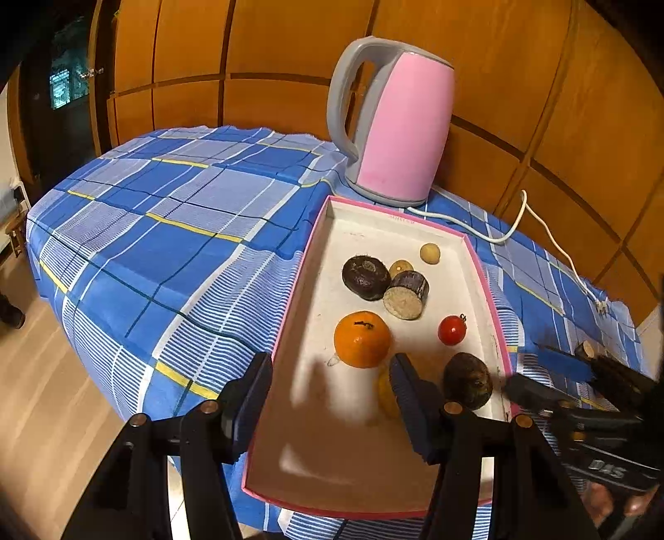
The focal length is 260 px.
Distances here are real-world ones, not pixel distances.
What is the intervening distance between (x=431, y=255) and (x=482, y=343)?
112 mm

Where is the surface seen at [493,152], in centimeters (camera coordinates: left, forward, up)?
(-32.9, 37.9, 27.5)

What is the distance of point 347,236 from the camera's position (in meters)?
0.29

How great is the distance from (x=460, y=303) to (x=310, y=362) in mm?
172

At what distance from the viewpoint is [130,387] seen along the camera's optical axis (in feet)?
0.46

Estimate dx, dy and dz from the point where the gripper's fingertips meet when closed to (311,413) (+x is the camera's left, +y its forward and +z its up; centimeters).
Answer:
(1.2, 2.3, -4.6)

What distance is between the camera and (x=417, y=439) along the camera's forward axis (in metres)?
0.07

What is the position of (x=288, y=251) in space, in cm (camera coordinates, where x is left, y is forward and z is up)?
(4.3, 25.8, 3.9)

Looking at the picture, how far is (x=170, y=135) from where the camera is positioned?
496mm

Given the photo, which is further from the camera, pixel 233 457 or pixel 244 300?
pixel 244 300

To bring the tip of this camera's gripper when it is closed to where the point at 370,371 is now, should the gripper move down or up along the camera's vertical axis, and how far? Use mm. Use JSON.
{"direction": "down", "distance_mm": 26}

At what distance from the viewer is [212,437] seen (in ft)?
0.21

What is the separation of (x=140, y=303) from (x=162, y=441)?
0.17 meters

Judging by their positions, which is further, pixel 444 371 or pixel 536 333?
pixel 536 333

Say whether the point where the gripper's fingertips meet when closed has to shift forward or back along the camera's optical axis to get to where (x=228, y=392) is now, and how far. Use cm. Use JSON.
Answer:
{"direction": "back", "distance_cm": 4.8}

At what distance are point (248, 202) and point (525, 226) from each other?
55.8 cm

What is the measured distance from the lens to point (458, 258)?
29.1 cm

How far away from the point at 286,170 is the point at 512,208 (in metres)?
0.47

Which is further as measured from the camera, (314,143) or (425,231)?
(314,143)

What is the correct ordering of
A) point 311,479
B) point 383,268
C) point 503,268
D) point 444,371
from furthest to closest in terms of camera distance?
point 503,268 → point 383,268 → point 444,371 → point 311,479

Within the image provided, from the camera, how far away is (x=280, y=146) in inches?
18.23

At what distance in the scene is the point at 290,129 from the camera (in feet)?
1.73

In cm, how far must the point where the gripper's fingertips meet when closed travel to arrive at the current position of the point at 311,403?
5.1

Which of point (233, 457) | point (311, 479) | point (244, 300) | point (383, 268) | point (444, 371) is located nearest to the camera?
point (233, 457)

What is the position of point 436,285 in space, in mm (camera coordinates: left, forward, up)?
(-114, 256, 4)

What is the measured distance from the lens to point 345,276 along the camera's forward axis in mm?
221

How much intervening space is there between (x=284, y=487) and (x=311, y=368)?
0.09m
